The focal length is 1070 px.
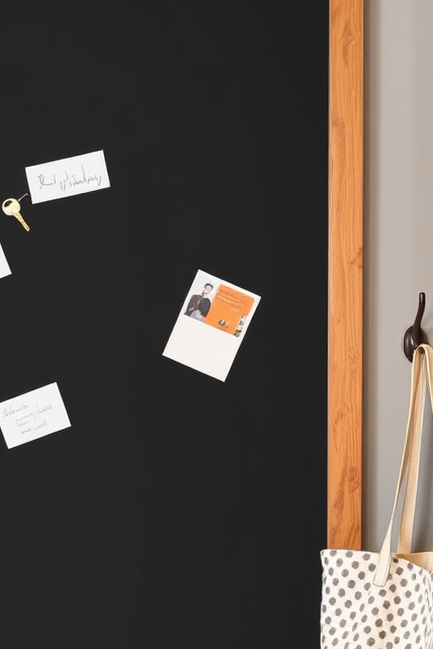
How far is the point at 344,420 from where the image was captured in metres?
2.05

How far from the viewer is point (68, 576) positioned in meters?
1.98

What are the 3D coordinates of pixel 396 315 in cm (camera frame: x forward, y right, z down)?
(209, 34, -1)

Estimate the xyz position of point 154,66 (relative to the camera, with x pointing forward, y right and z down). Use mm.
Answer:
(2053, -120, -484)

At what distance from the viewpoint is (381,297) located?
209 cm

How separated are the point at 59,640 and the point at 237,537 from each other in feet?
1.29

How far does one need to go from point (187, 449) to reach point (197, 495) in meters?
0.09

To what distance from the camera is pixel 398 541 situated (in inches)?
80.0

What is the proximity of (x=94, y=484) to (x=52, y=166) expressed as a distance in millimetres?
606

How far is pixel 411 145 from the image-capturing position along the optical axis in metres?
2.11

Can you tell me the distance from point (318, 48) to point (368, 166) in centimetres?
24

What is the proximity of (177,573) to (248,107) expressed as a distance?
2.93 feet

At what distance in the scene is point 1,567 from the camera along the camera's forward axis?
1.98m

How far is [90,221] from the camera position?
6.64ft

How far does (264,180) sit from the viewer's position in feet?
6.76

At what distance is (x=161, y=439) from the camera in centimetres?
202

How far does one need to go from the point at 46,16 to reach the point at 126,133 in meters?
0.26

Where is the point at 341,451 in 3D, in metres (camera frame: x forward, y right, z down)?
(2.04, 0.24, 0.24)
